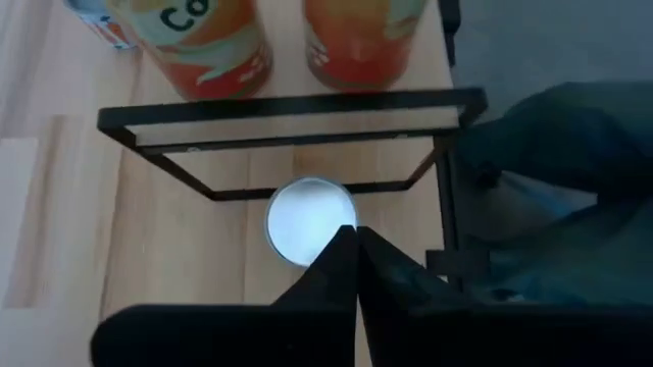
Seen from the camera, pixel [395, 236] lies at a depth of 337 millimetres.
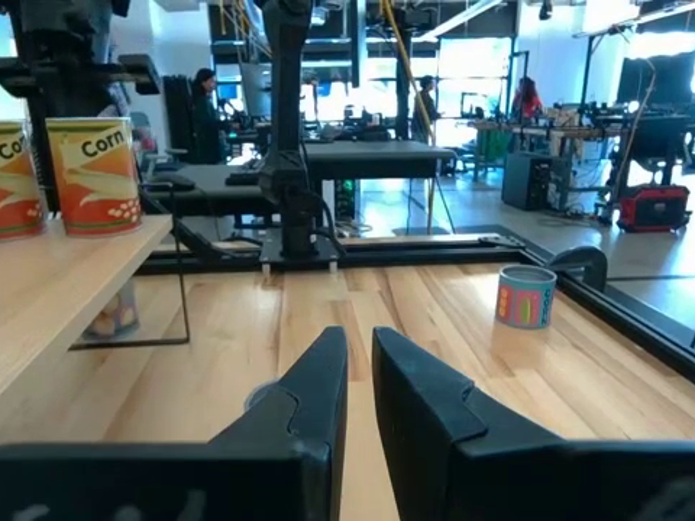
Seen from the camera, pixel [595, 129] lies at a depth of 4357 millimetres.
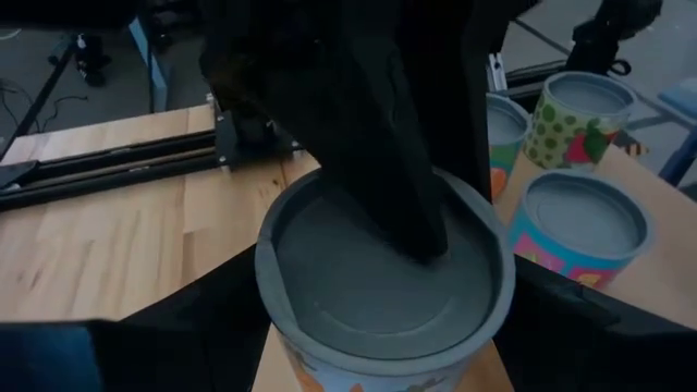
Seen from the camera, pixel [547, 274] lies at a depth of 82 millimetres.
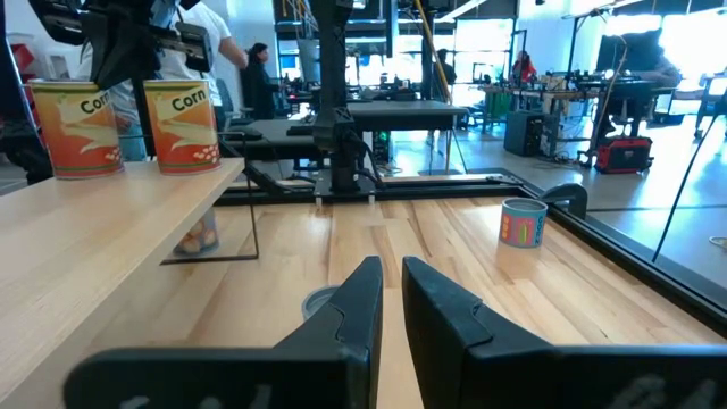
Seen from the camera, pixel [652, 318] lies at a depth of 386 millimetres.
